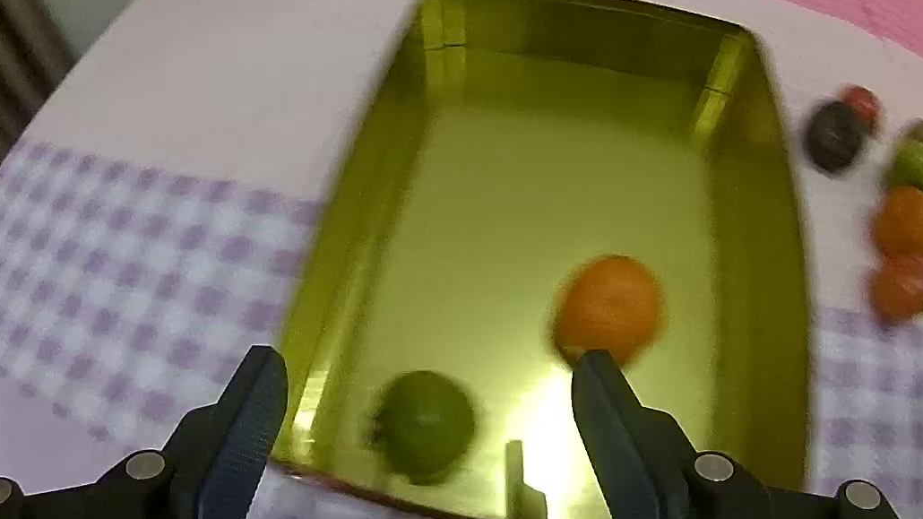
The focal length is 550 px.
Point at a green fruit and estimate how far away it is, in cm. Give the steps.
Pixel: (424, 425)
Edges: (376, 399), (468, 451)
Size in the image = √((468 - 376)² + (451 - 399)²) = 106 px
Real size ≈ 3.4 cm
Distance = focal length · real size / size in the image = 550 · 3.4 / 106 = 17.6 cm
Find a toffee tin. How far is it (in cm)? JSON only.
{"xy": [778, 232], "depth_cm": 19.1}
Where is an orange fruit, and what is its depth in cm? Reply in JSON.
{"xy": [608, 308], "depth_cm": 17.9}
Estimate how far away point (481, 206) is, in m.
0.24
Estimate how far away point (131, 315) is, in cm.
22.2
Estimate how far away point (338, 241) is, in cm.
20.1
